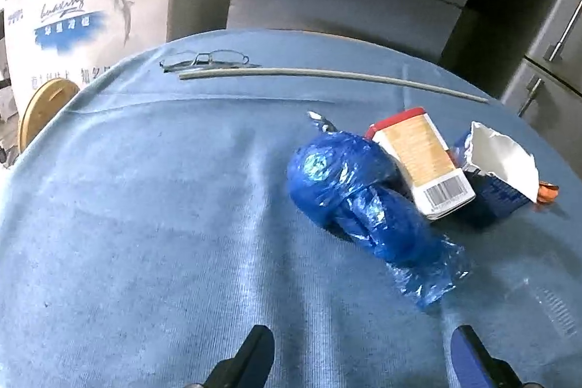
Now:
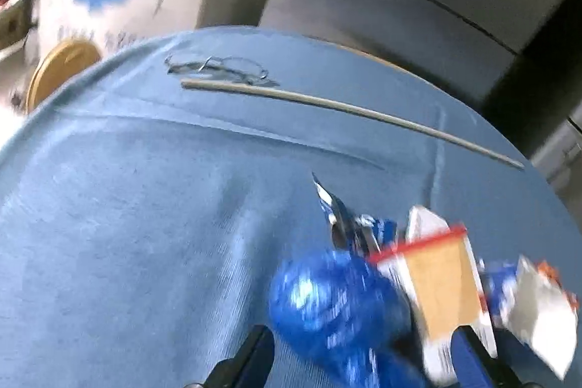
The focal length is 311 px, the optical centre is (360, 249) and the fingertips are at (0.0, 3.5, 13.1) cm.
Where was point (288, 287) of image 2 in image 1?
[300, 160]
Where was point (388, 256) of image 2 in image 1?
[371, 134]
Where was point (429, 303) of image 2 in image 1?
[408, 160]
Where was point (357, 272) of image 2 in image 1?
[349, 138]
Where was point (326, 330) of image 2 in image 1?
[334, 177]
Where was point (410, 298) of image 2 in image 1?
[393, 157]
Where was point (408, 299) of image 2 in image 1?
[392, 157]
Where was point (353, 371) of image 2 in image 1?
[360, 200]
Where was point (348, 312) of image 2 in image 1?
[349, 162]
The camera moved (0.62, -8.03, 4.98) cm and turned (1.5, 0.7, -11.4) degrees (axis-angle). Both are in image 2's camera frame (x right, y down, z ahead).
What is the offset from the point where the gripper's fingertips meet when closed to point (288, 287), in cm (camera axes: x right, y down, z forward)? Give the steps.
Match in image 1: (300, 160)
Lens distortion: small
With the camera's turn undone = (300, 160) rotated by (-1.5, -0.7, 11.4) degrees = (314, 158)
Parallax in y = 158 - 287 = -129 px
Pixels from centre = 158 - 249 = -91 px
Depth = (focal length * move down - pixels from centre * move ahead) / parallax = (311 * (-8.03) - (-91) * 4.98) / (-129) = (-2497.33 - (-453.18)) / (-129) = -2044.15 / (-129) = 15.8 cm
Right of the camera = (x - centre x) * depth / focal length = (288 - 360) * 15.8 / 311 = -3.7 cm
Down from the camera = (y - centre y) * depth / focal length = (287 - 249) * 15.8 / 311 = 1.9 cm
From the fingertips = (right, down, depth) - fingertips = (-3.7, 1.9, 15.8) - (0.0, 3.5, 13.1) = (-3.7, -1.6, 2.7) cm
Would closing now pinch that exact spot? no
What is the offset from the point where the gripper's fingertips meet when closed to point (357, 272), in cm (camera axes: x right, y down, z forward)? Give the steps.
Match in image 1: (349, 138)
Lens distortion: small
With the camera's turn undone = (349, 138) rotated by (-1.5, -0.7, 11.4) degrees = (366, 147)
Parallax in y = 147 - 272 = -125 px
Pixels from centre = 147 - 249 = -102 px
Depth = (focal length * move down - pixels from centre * move ahead) / parallax = (311 * (-8.03) - (-102) * 4.98) / (-125) = (-2497.33 - (-507.96)) / (-125) = -1989.37 / (-125) = 15.9 cm
Right of the camera = (x - centre x) * depth / focal length = (357 - 360) * 15.9 / 311 = -0.2 cm
Down from the camera = (y - centre y) * depth / focal length = (272 - 249) * 15.9 / 311 = 1.2 cm
From the fingertips = (right, down, depth) - fingertips = (-0.2, 1.2, 15.9) - (0.0, 3.5, 13.1) = (-0.2, -2.3, 2.8) cm
Would closing now pinch that exact spot? no
